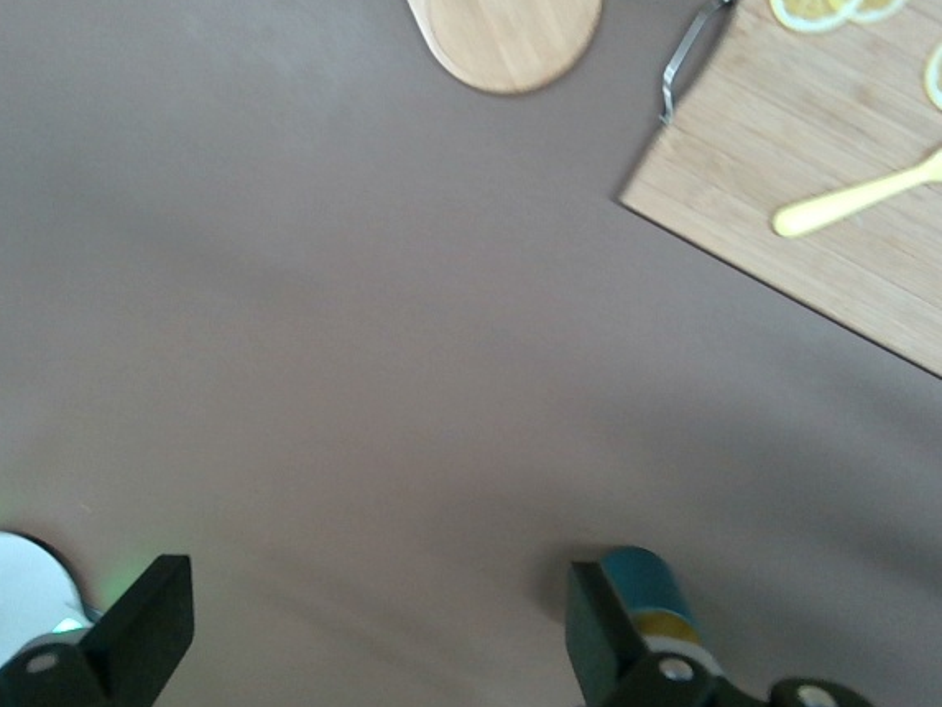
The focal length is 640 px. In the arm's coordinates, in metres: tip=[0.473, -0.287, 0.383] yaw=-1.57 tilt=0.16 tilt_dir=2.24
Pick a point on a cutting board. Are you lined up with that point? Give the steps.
Cutting board: at (508, 18)
Where the gripper would land: (467, 341)
Error right in the image ~ 0.032 m
Error up in the image ~ 0.248 m
Image right, in the arm's axes = (cos(yaw), sin(yaw)) = (cos(-1.57), sin(-1.57)) = (0.001, -1.000)
Image up, in the arm's axes = (-sin(yaw), cos(yaw)) = (1.000, 0.001)
Move = error right * image right + error up * image up = 0.032 * (0.001, -1.000) + 0.248 * (1.000, 0.001) = (0.248, -0.032) m
Goal = tip + move = (0.473, -0.287) + (0.248, -0.032) = (0.721, -0.319) m
Length of the move = sqrt(0.248**2 + (-0.032)**2) = 0.250 m
Lined up (within 0.02 m)? 0.250 >= 0.02, so no
